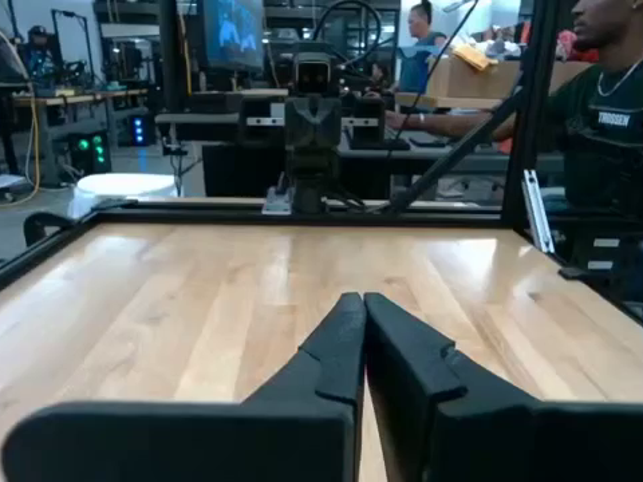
The scene depth at point (484, 331) is 45 cm.
The distance from the camera to point (427, 339) is 8 cm.
The distance between the lens and point (216, 253) is 63 cm.
The picture puts point (68, 176) at a depth of 429 cm.
Point (315, 216) is at a depth of 75 cm.
